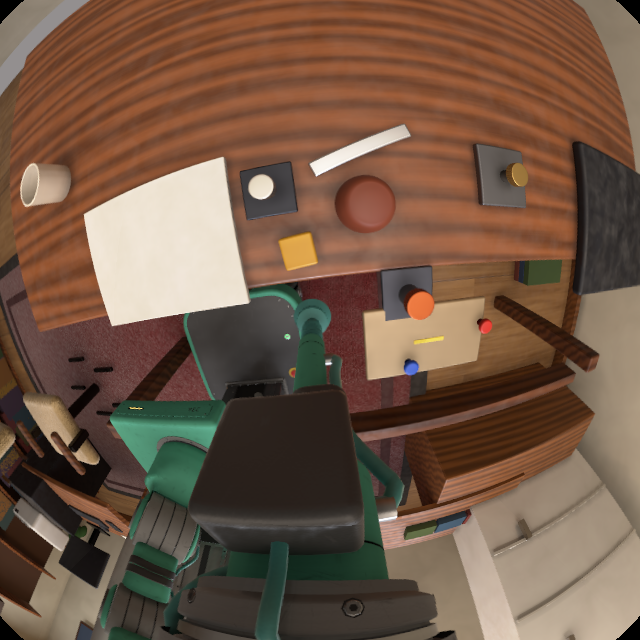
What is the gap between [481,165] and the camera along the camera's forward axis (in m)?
0.324

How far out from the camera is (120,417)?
446 millimetres

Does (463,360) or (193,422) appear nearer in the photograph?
(193,422)

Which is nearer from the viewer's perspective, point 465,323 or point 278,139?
point 278,139

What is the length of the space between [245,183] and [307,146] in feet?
0.357

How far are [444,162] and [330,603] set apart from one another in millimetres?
480

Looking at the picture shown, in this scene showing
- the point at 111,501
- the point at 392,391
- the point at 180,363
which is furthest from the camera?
the point at 111,501

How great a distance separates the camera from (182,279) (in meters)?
0.396

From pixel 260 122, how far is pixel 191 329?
856 mm

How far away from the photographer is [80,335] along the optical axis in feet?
4.052

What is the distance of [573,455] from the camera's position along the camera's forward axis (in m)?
0.947

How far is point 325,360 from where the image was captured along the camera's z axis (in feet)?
0.515

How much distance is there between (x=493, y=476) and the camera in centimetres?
89.6

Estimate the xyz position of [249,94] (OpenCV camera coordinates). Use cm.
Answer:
(-11.1, -35.4, 29.5)

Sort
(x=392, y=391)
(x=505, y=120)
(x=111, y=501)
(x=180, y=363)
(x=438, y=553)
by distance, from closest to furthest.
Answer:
(x=505, y=120), (x=180, y=363), (x=392, y=391), (x=438, y=553), (x=111, y=501)

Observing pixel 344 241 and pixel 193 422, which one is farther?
pixel 193 422

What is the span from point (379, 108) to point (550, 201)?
0.390 metres

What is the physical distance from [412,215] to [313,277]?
0.618 ft

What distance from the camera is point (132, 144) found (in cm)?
30.8

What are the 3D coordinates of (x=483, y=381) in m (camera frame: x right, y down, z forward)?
(1.010, 0.380, 1.377)

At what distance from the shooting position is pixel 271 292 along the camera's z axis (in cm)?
92.7

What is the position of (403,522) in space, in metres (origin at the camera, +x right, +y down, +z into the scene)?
(0.406, 0.984, 0.966)

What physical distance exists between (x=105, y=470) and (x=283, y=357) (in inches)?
100.25
